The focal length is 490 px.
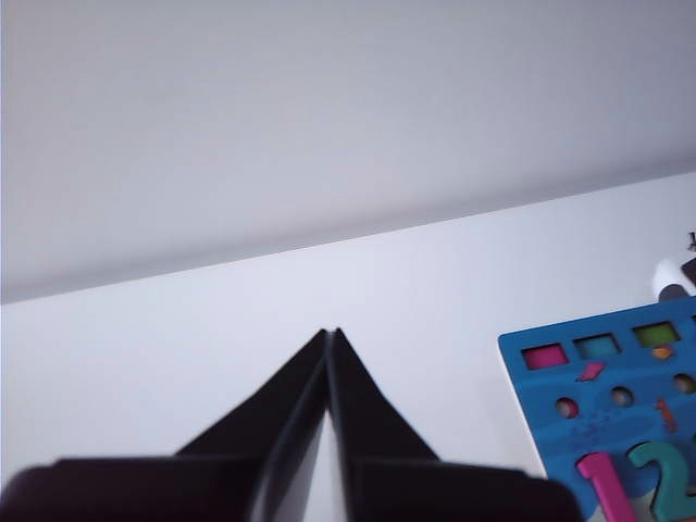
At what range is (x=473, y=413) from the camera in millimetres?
406

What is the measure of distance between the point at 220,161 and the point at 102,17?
0.152 m

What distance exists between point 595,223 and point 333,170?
30.9 cm

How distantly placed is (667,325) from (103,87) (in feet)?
1.495

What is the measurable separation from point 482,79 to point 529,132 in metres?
0.094

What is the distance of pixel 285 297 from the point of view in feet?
1.724

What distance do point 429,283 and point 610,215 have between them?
0.797 feet

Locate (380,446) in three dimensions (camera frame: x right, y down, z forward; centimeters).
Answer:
(0.3, 2.6, 7.0)

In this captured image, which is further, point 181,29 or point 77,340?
point 77,340

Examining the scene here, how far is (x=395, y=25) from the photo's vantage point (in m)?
0.437

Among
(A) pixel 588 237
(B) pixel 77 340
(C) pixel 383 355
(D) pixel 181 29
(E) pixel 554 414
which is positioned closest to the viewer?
(E) pixel 554 414

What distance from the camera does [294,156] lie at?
0.502 metres

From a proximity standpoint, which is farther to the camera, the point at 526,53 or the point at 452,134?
the point at 452,134

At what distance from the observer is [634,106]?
554mm

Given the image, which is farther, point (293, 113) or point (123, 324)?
point (123, 324)

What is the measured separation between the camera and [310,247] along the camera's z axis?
590mm

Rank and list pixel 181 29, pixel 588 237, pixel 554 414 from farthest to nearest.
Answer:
1. pixel 588 237
2. pixel 181 29
3. pixel 554 414

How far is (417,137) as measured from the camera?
518 mm

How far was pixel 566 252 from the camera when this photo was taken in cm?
53.3

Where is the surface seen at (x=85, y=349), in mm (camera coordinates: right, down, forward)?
(-271, 87, 495)

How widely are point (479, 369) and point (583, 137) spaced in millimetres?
311

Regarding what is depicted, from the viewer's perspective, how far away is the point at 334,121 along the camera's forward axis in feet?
1.587

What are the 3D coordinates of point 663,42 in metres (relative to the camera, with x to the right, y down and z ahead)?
(0.317, -0.227, 0.511)
